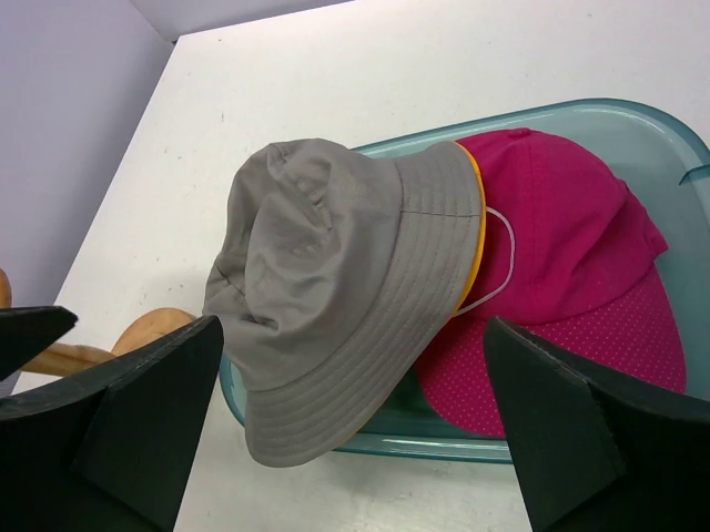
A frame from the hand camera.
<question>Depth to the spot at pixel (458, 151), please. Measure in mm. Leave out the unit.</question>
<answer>288</answer>
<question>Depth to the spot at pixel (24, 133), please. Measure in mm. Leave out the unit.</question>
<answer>627</answer>
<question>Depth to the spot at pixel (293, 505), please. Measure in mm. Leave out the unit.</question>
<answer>378</answer>
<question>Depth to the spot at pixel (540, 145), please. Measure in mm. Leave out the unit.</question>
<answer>281</answer>
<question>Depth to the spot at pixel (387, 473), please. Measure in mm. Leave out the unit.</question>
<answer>355</answer>
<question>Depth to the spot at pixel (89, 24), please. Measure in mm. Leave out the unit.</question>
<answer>690</answer>
